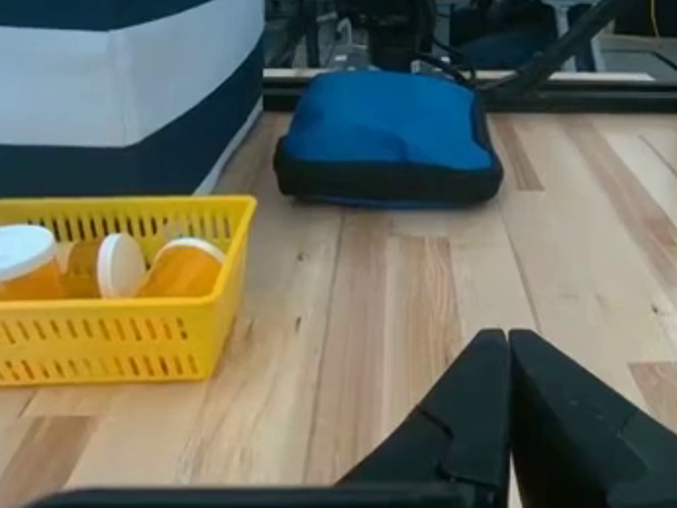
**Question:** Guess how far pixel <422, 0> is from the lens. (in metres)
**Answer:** 0.688 metres

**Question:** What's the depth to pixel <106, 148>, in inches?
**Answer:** 15.6 inches

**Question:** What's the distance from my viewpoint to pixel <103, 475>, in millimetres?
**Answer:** 301 millimetres

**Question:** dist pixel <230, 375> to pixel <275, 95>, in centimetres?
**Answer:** 49.4 centimetres

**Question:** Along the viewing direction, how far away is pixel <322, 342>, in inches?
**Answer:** 14.6 inches

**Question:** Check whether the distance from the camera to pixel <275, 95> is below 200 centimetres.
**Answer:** yep

